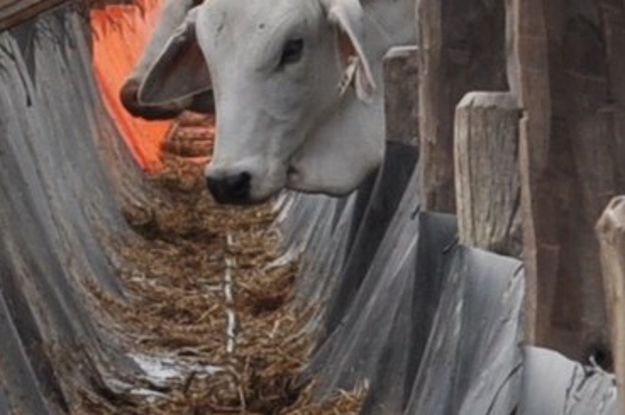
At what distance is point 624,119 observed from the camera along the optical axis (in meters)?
7.97

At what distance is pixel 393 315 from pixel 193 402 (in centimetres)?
225

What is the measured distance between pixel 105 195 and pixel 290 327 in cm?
841

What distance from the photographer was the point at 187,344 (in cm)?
1876

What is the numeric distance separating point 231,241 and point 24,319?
423 inches

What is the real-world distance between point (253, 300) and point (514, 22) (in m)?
12.5

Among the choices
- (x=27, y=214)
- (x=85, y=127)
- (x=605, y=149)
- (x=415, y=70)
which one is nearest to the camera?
(x=605, y=149)

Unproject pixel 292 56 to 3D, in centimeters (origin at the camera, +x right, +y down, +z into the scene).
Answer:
(-8, -56, 1579)

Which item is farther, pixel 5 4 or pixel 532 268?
pixel 5 4

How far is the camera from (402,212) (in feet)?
46.6

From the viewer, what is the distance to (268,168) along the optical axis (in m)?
15.4

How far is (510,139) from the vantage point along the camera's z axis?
9.44 meters

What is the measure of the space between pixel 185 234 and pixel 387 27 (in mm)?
10756

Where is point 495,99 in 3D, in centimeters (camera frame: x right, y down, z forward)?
(41, -24, 951)

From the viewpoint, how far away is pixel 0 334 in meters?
13.7

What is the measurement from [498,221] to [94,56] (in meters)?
28.0

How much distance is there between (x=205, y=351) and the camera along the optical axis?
60.3ft

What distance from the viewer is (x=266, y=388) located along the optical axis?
15.7m

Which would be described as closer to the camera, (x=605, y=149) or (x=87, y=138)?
(x=605, y=149)

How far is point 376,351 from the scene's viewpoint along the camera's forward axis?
13489mm

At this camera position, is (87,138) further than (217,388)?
Yes

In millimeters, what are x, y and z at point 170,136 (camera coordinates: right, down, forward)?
(-1391, -695, 41412)

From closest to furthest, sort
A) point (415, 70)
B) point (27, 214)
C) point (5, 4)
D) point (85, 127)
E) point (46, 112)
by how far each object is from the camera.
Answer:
point (5, 4) < point (415, 70) < point (27, 214) < point (46, 112) < point (85, 127)
